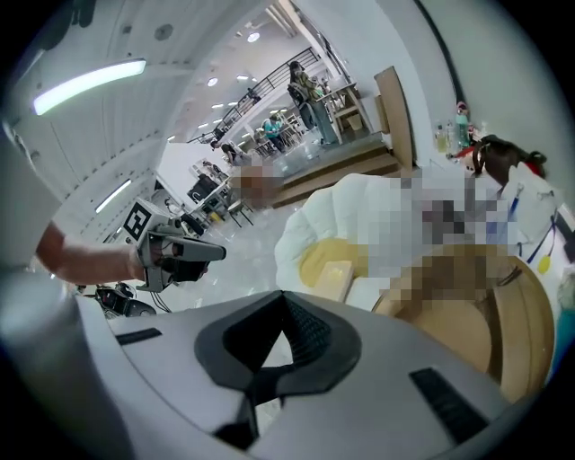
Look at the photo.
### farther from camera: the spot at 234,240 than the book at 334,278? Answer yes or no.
yes

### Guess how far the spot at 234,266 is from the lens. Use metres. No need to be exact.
approx. 1.68m

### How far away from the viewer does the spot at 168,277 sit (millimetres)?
approx. 197mm

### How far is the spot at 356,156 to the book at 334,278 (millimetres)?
approx. 1690mm

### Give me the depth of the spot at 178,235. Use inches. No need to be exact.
approx. 9in

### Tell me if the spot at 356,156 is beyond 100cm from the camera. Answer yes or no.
yes

